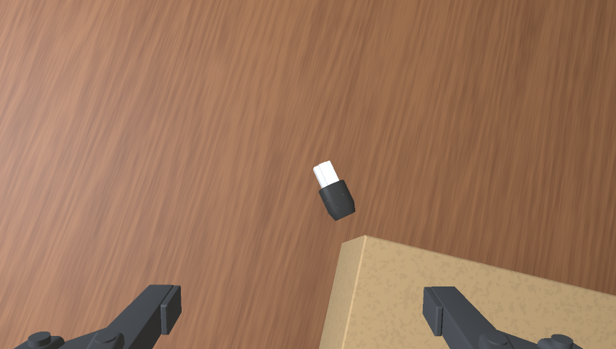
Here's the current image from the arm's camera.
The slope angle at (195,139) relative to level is 0 degrees.
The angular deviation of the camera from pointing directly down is 12 degrees.
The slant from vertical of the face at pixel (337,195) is 90 degrees.
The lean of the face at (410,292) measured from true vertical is 90 degrees.
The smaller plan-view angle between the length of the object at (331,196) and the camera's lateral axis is 65 degrees.
